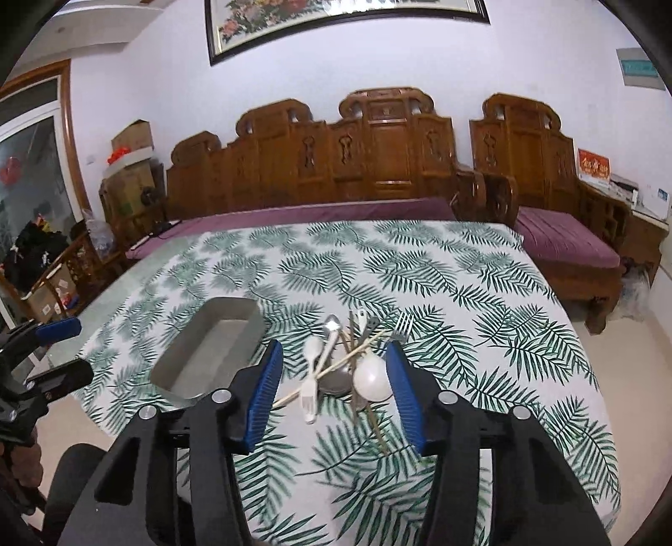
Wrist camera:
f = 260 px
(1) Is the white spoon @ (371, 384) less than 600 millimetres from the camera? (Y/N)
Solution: Y.
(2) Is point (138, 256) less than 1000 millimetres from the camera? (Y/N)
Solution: N.
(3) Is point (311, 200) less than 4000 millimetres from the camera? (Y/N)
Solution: Y.
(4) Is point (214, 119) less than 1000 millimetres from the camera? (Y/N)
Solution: N.
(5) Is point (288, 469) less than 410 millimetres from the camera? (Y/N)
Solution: Y.
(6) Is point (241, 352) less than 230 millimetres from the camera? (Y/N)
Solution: N.
